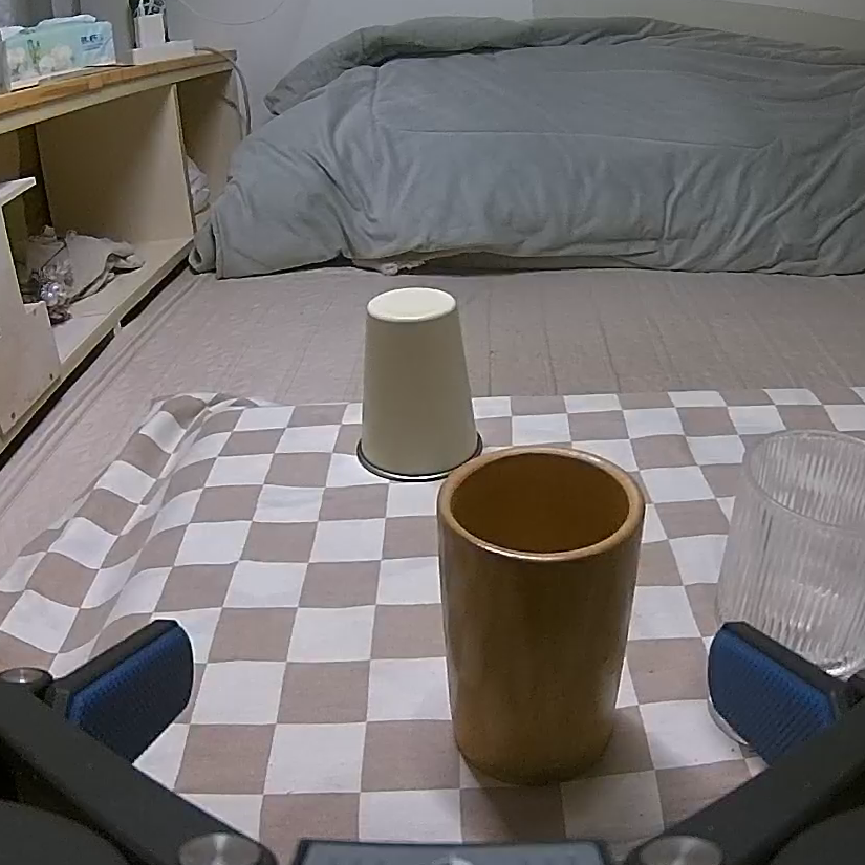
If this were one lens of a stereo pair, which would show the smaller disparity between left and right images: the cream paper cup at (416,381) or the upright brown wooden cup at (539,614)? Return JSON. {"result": "the cream paper cup"}
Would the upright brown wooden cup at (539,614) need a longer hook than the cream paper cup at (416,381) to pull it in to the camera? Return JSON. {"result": "no"}
